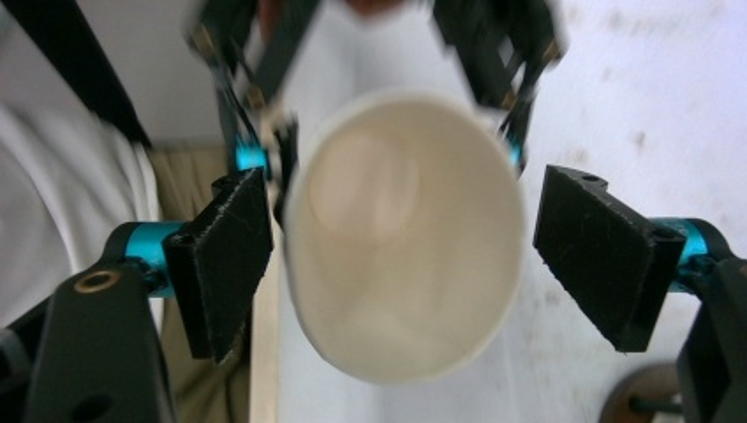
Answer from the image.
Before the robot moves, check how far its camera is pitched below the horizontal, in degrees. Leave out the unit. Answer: 67
